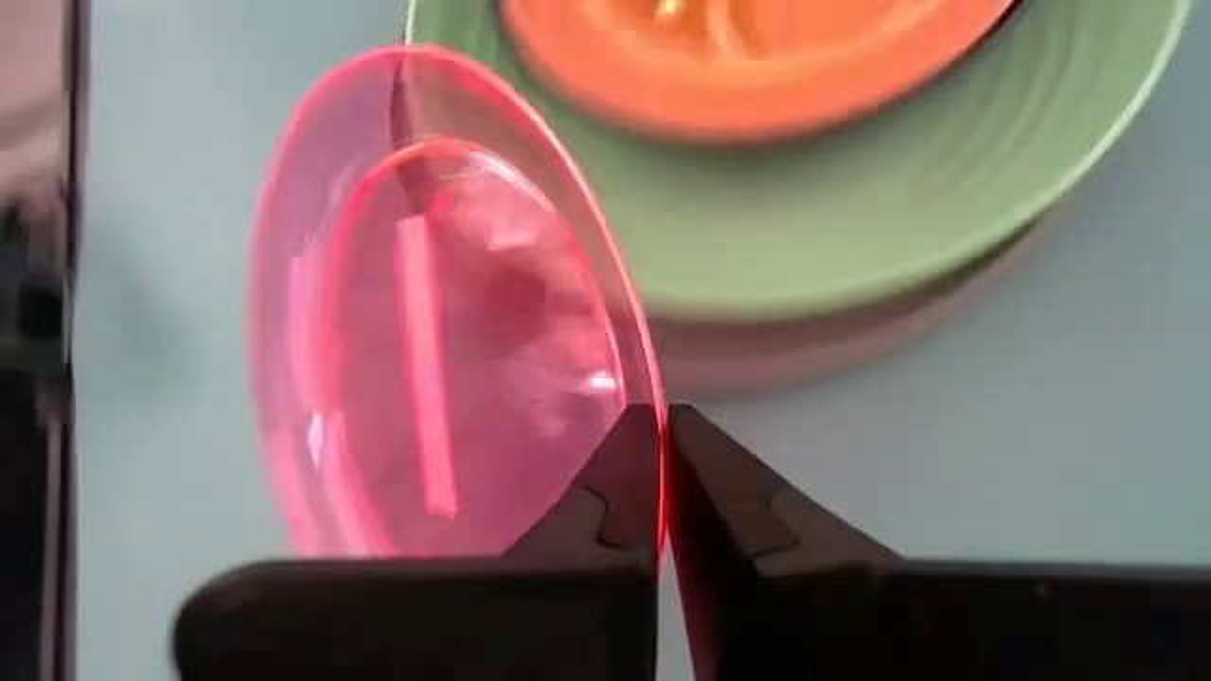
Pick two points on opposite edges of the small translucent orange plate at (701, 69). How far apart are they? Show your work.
True size ≈ 13.3 cm
Edges: (532, 69), (943, 69)
Apparent size = 943 - 532 = 411 px
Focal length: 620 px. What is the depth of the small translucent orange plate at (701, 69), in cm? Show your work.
Distance = focal length × true size / apparent size = 620 × 13.3 / 411 = 20.1 cm
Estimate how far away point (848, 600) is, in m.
0.044
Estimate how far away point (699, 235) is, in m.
0.208
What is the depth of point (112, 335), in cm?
28.6
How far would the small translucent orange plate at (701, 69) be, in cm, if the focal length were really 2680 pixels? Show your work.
Distance = focal length × true size / apparent size = 2680 × 13.3 / 411 = 86.7 cm
